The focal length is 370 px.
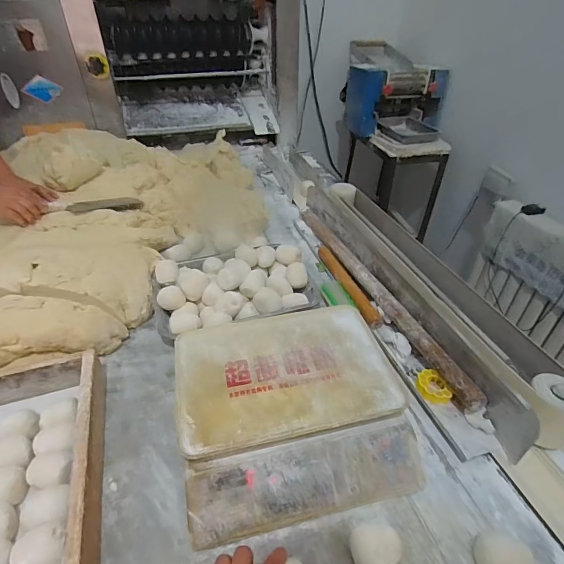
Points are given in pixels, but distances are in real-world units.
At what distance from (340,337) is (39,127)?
4.718ft

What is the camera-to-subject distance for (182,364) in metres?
0.594

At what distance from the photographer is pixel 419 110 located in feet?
6.068

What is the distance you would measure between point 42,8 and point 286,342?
4.643 feet

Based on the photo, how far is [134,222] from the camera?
1.007 meters

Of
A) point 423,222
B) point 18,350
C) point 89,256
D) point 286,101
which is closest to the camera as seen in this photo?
point 18,350

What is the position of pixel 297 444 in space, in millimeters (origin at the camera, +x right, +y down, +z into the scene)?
(21, 224, 511)

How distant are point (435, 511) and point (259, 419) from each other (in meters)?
0.276

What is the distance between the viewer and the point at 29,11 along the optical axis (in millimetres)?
1227

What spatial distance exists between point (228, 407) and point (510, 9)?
164.4 centimetres

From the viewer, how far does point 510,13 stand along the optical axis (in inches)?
51.82

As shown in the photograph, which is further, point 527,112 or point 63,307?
point 527,112

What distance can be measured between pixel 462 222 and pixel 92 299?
5.366 ft

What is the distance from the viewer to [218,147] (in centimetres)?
138.5

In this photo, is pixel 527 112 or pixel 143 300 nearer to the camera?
pixel 143 300

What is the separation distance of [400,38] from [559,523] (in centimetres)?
200.4

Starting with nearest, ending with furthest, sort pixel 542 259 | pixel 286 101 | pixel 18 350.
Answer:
1. pixel 18 350
2. pixel 542 259
3. pixel 286 101

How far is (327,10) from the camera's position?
1.868m

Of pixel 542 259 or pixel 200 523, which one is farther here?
pixel 542 259

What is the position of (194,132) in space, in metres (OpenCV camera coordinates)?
(-0.390, -0.669, 1.662)

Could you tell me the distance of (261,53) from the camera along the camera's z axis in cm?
167.5

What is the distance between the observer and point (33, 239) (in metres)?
0.878

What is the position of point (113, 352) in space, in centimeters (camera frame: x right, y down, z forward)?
(-33.4, 14.0, 73.9)
